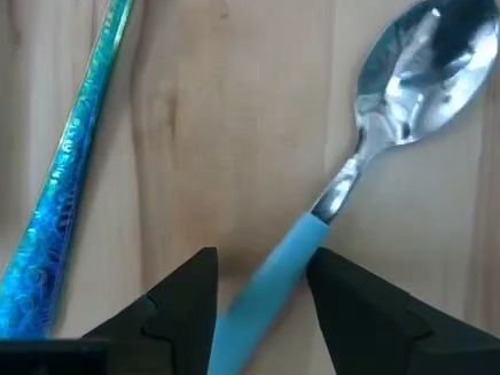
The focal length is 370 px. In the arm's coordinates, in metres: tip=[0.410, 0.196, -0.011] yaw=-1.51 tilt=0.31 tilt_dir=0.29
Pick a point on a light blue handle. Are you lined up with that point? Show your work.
Light blue handle: at (243, 326)
Going straight down, the gripper lands at: (266, 262)
Offset right in the picture: about -0.007 m
Offset up in the picture: about -0.016 m
Picture right, in the arm's axes = (cos(yaw), sin(yaw)) = (cos(-1.51), sin(-1.51)) = (0.061, -0.998)
Picture up, in the arm's axes = (-sin(yaw), cos(yaw)) = (0.998, 0.061)
Move = offset right * picture right + offset up * picture up = -0.007 * (0.061, -0.998) + (-0.016) * (0.998, 0.061) = (-0.016, 0.006) m
New position = tip + move = (0.410, 0.196) + (-0.016, 0.006) = (0.394, 0.202) m
Length of the move = sqrt((-0.016)^2 + 0.006^2) = 0.017 m
Lined up (within 0.02 m)? 0.017 < 0.02, so yes
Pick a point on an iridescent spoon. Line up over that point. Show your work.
Iridescent spoon: at (21, 314)
Going straight down, the gripper lands at: (266, 262)
Offset right in the picture: about -0.070 m
Offset up in the picture: about -0.014 m
Picture right, in the arm's axes = (cos(yaw), sin(yaw)) = (cos(-1.51), sin(-1.51)) = (0.061, -0.998)
Picture up, in the arm's axes = (-sin(yaw), cos(yaw)) = (0.998, 0.061)
Move = offset right * picture right + offset up * picture up = -0.070 * (0.061, -0.998) + (-0.014) * (0.998, 0.061) = (-0.018, 0.069) m
New position = tip + move = (0.410, 0.196) + (-0.018, 0.069) = (0.392, 0.265) m
Length of the move = sqrt((-0.018)^2 + 0.069^2) = 0.071 m
Lined up before the move (within 0.02 m)? 0.071 >= 0.02, so no
